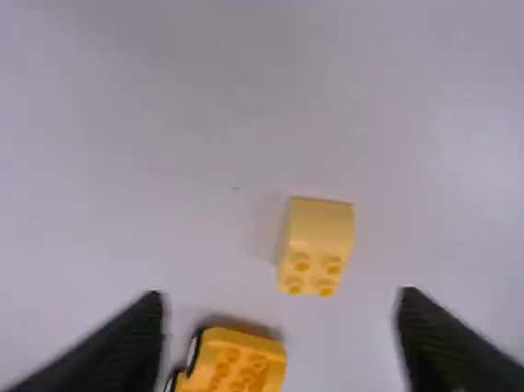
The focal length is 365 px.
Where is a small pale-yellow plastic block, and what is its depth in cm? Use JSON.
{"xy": [317, 246], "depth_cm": 17.0}
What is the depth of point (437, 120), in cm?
16.0
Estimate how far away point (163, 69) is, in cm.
14.0
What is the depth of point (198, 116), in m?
0.151
